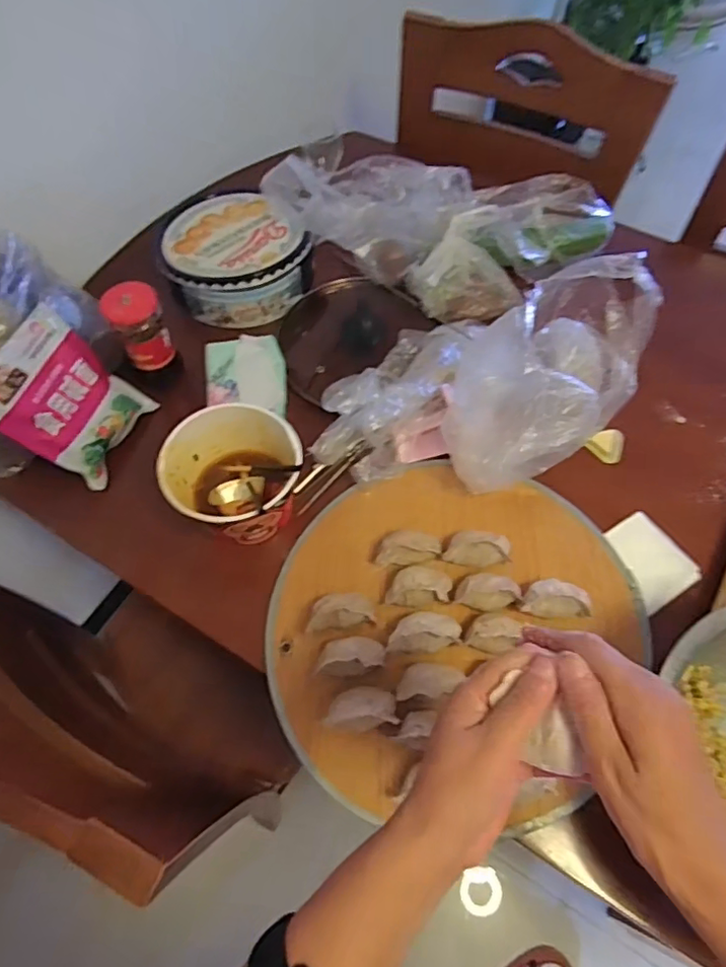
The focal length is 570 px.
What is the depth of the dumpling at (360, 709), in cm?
56.3
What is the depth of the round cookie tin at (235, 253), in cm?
82.9
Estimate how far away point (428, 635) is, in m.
0.581
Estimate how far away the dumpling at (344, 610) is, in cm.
61.2
